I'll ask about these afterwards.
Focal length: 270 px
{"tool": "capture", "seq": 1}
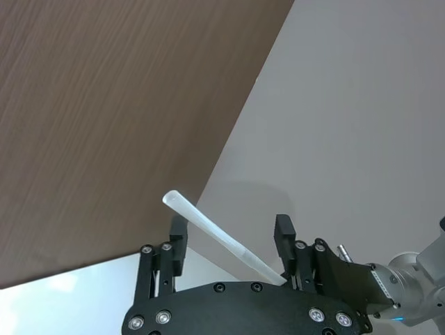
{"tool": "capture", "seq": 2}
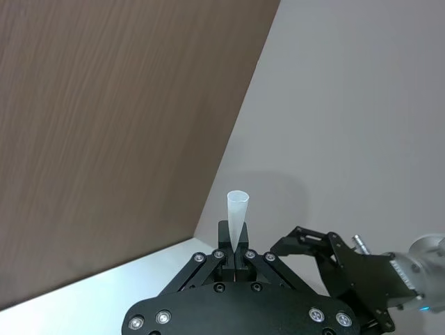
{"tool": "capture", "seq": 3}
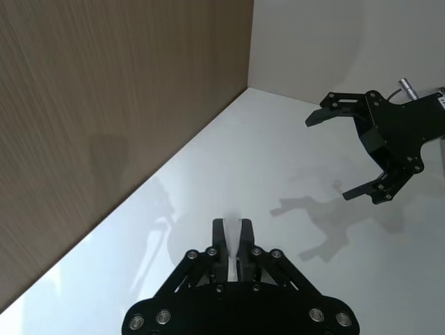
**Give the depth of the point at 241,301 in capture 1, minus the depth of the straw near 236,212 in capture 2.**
-34 millimeters

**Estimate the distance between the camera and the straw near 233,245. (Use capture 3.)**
161 millimeters

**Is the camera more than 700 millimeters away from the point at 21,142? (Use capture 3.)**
no

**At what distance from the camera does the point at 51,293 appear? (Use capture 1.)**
370 millimeters

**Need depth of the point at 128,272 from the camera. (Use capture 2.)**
501 millimeters

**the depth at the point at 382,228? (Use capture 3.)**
444 millimeters

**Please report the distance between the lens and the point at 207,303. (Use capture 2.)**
126 millimeters

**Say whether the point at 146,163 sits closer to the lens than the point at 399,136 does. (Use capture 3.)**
no

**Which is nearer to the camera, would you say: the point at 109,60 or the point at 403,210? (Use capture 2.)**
the point at 109,60

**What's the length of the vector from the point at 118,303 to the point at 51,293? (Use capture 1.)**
96 millimeters

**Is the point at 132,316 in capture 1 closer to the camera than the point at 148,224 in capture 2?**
yes

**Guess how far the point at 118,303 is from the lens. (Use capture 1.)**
421 millimeters

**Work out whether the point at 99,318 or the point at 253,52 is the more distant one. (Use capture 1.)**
the point at 253,52

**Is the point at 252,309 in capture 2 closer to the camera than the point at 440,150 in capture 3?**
yes

